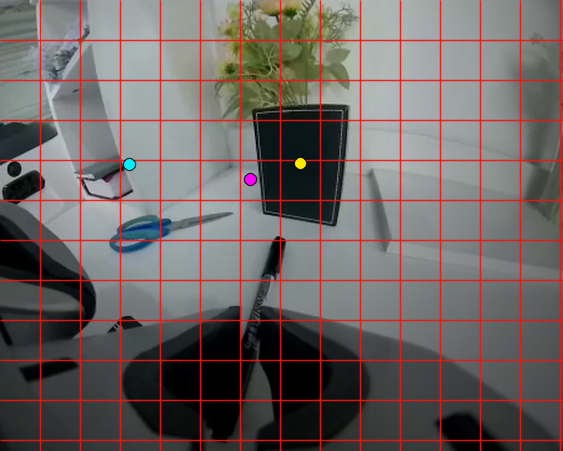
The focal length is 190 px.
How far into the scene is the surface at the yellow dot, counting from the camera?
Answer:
17.7 centimetres
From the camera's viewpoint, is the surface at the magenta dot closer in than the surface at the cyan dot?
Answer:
no
